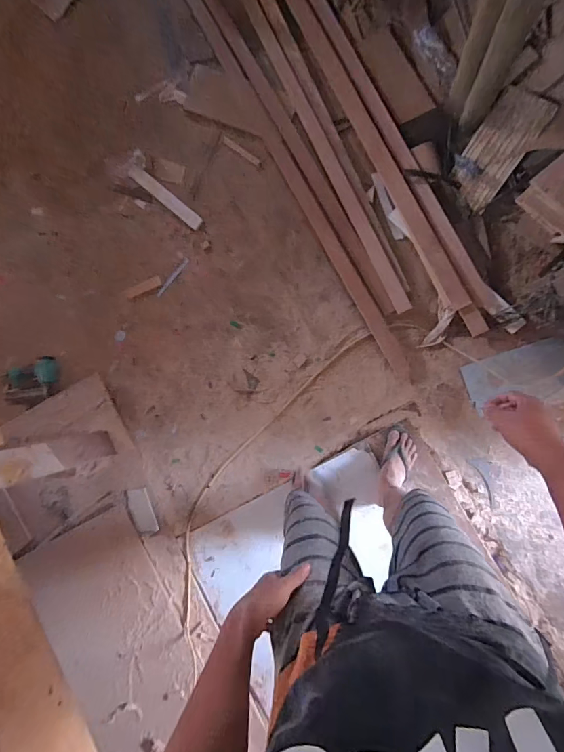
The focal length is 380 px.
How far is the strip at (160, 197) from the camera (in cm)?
152.7
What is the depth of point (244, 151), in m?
1.485
